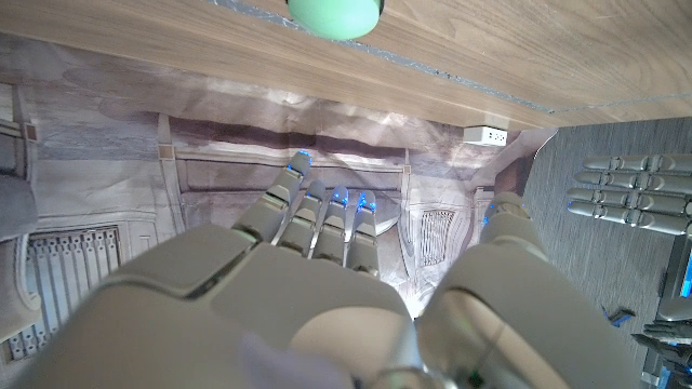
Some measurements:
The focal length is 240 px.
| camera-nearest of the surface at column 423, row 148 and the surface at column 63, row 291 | The surface at column 63, row 291. |
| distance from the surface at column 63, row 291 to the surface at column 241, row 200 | 312 mm. |
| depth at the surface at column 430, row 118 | 704 mm. |
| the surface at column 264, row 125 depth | 490 mm. |
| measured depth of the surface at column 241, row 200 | 458 mm. |
